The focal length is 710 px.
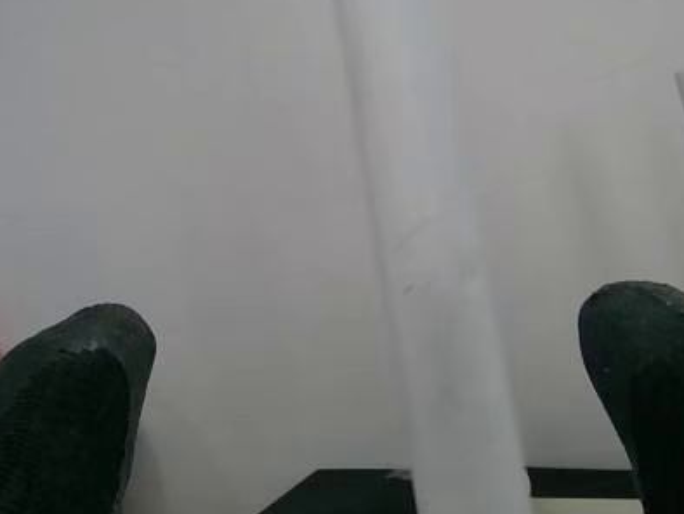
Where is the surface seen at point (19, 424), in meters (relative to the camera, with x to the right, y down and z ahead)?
(-0.032, 0.017, 0.070)

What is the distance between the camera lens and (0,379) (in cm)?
7.5

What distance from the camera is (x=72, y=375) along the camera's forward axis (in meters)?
0.076

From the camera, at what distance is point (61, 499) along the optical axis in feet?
0.228

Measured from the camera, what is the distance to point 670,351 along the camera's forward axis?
79 mm

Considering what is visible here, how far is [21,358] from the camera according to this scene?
0.078 meters

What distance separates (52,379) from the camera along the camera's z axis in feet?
0.244

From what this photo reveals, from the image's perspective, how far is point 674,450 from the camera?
7.8cm

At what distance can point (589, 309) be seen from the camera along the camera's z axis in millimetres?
101

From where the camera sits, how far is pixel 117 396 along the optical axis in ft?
0.270

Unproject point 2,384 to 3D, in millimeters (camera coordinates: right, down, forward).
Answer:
(-36, 13, 74)
